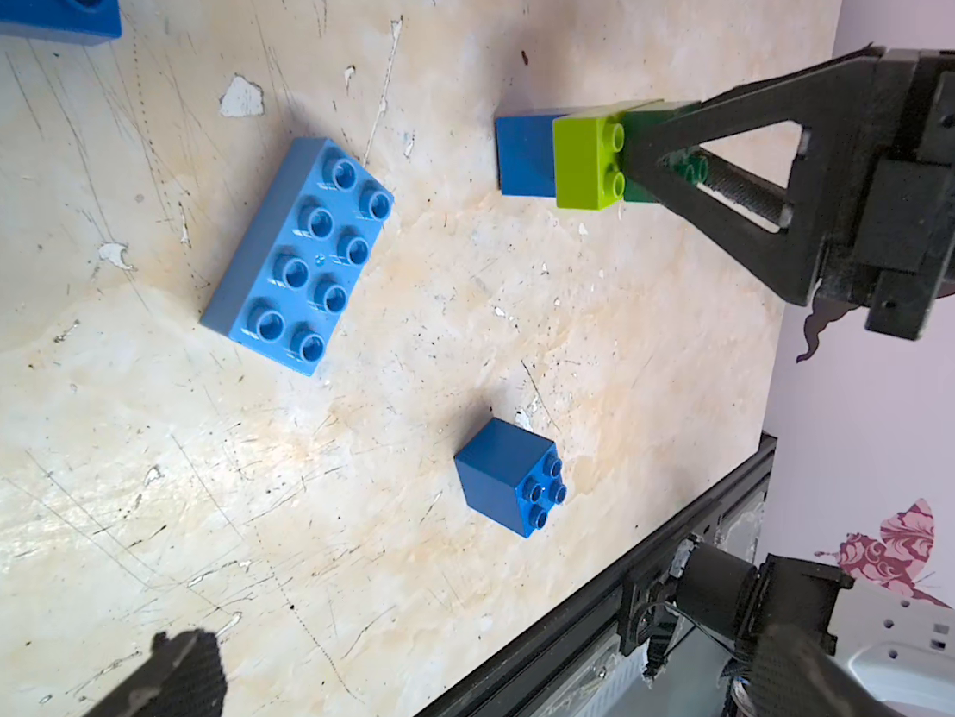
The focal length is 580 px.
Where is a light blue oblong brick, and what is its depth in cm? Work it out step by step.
Location: (297, 255)
Endpoints: (255, 351), (354, 159)
Apparent span = sqrt((354 - 255)^2 + (351 - 159)^2) = 216 px
True span: about 6.2 cm
Depth = focal length * true span / apparent span = 580 * 6.2 / 216 = 16.6 cm
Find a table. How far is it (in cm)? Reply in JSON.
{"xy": [78, 470], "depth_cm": 15.7}
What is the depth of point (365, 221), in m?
0.188
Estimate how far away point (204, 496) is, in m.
0.185
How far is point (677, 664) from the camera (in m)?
0.604
